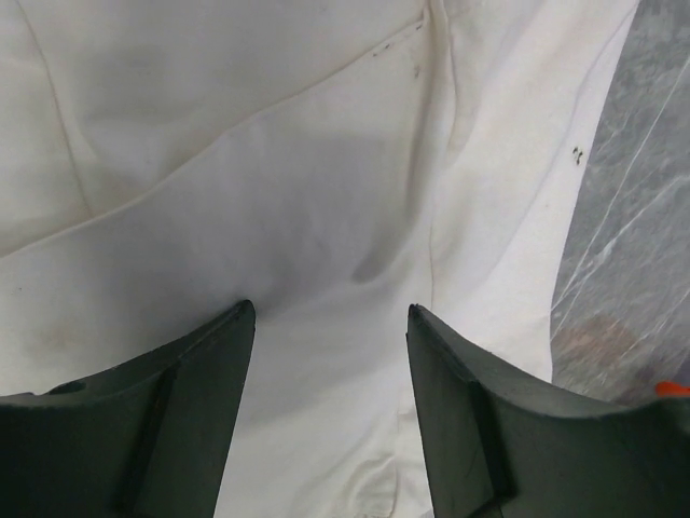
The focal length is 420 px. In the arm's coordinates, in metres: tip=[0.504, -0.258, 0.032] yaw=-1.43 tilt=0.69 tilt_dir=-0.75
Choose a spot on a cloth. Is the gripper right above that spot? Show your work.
Cloth: at (334, 162)
Going straight down, the gripper lands at: (311, 297)
Offset right in the picture ≈ 0.010 m
Offset up in the picture ≈ 0.049 m
Picture right, in the arm's axes = (cos(yaw), sin(yaw)) = (cos(-1.43), sin(-1.43)) = (0.140, -0.990)
Picture up, in the arm's axes = (-sin(yaw), cos(yaw)) = (0.990, 0.140)
Move = offset right × picture right + offset up × picture up = 0.010 × (0.140, -0.990) + 0.049 × (0.990, 0.140) = (0.050, -0.003) m
New position = tip + move = (0.504, -0.258) + (0.050, -0.003) = (0.554, -0.261) m
Length of the move = √(0.050² + (-0.003)²) = 0.050 m
Lined up (within 0.02 m)? 0.050 ≥ 0.02, so no
